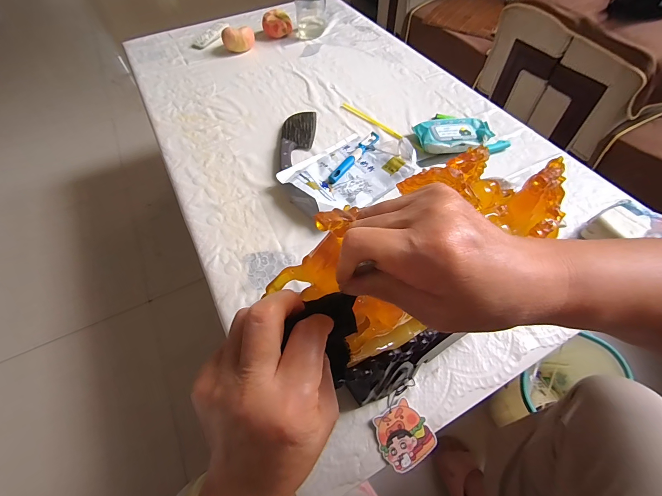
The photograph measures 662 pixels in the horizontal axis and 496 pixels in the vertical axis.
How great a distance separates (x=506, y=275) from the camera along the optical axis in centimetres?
14.9

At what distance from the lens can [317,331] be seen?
17.8 cm

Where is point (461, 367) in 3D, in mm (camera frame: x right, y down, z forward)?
(187, 171, 453)

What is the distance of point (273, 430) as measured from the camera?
15.3cm

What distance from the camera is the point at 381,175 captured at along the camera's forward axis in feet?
2.220

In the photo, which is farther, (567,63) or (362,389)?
(567,63)

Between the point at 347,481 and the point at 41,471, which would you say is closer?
the point at 347,481

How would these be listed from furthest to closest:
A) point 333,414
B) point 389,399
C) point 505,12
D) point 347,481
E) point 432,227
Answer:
1. point 505,12
2. point 389,399
3. point 347,481
4. point 333,414
5. point 432,227

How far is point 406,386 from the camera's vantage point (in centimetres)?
43.9

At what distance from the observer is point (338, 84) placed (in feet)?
2.896

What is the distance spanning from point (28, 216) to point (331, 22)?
138.9 cm

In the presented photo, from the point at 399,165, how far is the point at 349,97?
289 mm

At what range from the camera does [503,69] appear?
1.208m

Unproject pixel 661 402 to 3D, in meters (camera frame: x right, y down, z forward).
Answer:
(0.452, 0.212, 0.433)

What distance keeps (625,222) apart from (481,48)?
1.066 m

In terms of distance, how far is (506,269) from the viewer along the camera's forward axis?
0.490 feet

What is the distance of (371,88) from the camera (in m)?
0.865

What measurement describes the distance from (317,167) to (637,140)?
1013mm

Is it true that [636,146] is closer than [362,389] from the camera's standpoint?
No

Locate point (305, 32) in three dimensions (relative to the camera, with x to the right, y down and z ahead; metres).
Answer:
(-0.084, -0.714, 1.048)

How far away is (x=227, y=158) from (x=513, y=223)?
0.597 m

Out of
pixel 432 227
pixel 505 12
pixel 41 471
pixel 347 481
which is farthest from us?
pixel 505 12

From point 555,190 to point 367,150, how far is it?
400mm
